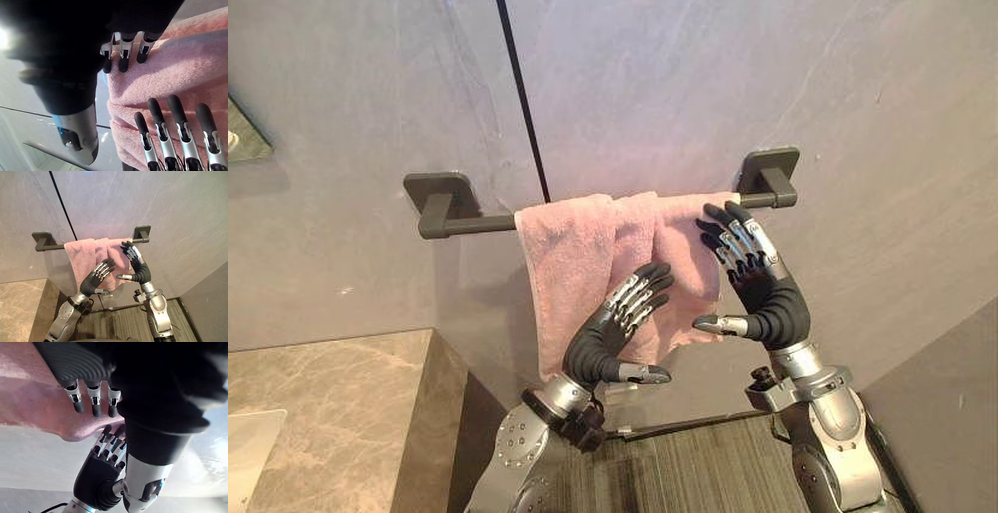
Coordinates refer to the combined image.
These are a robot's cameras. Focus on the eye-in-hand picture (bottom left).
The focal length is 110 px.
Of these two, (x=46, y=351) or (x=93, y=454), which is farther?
(x=93, y=454)

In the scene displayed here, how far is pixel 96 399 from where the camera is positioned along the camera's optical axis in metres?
0.150

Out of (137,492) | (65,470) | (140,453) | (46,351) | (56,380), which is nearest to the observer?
(46,351)

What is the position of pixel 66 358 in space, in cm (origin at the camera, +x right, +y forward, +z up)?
(-2.9, 6.1, 4.1)

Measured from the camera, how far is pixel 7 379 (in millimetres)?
141

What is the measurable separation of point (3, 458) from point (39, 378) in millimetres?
401

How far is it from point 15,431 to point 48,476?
334 millimetres

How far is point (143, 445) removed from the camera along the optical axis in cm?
7.3

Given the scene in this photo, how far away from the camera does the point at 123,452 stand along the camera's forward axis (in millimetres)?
166

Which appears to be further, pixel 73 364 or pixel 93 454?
pixel 93 454

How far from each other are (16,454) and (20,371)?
0.341m

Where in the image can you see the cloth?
[32,403]

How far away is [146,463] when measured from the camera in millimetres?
88

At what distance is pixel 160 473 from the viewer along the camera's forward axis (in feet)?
0.300

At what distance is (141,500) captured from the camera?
0.107 m

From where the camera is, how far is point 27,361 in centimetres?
12.6

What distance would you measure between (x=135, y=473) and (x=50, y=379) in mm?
158

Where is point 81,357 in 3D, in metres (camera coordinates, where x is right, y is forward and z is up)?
(-0.020, 0.062, 0.042)
